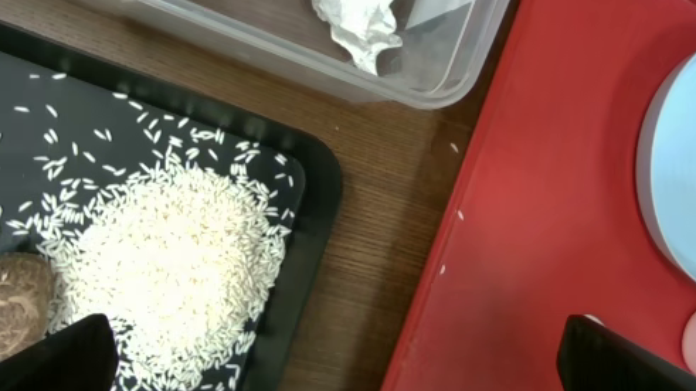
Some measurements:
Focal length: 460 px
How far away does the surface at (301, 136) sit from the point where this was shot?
23.3 cm, roughly.
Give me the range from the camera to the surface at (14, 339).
19.9 cm.
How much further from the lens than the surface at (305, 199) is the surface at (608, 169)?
The surface at (608, 169) is 5.4 cm farther back.
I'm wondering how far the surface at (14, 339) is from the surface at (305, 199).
~14.7 cm
